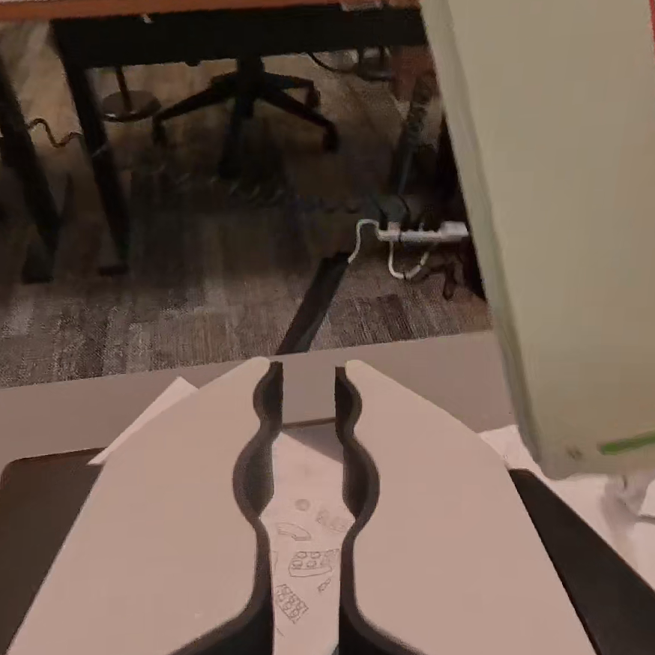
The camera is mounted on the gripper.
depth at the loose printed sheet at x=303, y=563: 26 cm
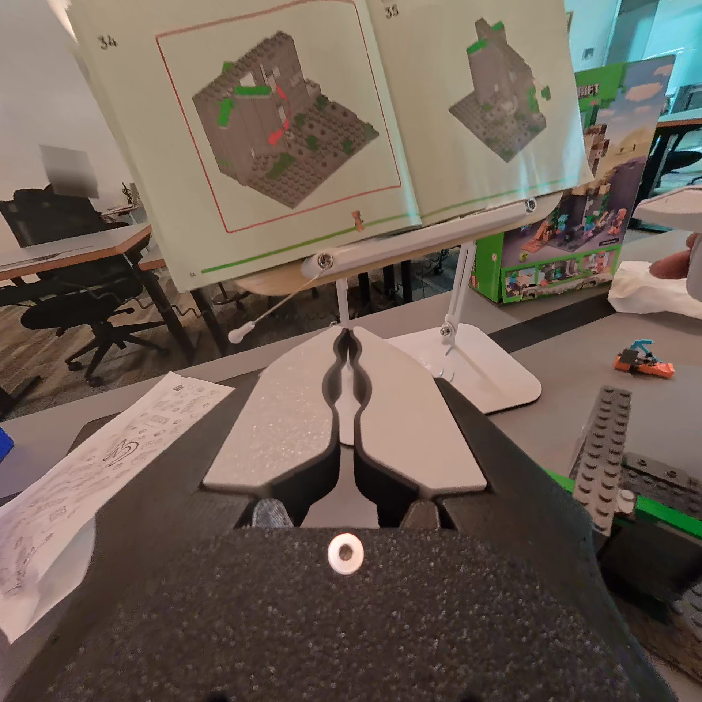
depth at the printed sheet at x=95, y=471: 27 cm
